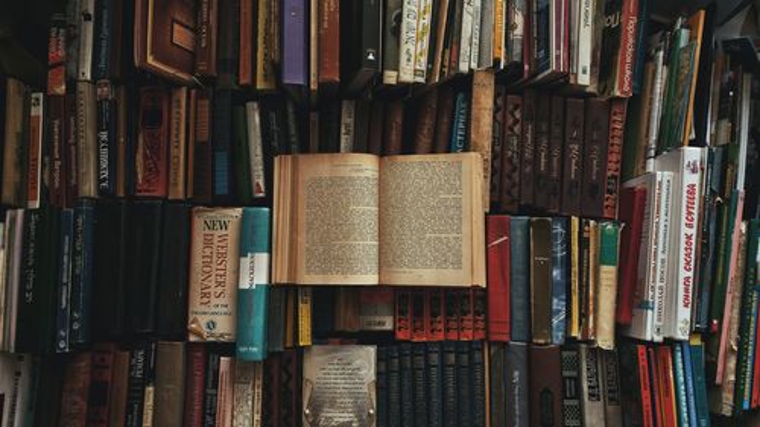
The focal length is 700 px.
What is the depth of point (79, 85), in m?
1.06
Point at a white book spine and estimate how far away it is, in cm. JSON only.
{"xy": [663, 257], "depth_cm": 105.4}
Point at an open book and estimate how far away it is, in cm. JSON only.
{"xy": [379, 219], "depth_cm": 105.5}
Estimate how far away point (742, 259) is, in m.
1.10
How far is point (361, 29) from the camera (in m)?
1.00
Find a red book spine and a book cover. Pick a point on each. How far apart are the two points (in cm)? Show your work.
Red book spine: pixel (630, 249), depth ≈ 107.8 cm
Book cover: pixel (213, 274), depth ≈ 105.2 cm
Gap in the image plane ≈ 63.9 cm
Depth gap = 107.8 − 105.2 = 2.6 cm
Total distance = √(gap in the image plane² + depth gap²) = √(63.9² + 2.6²) = 64.0 cm
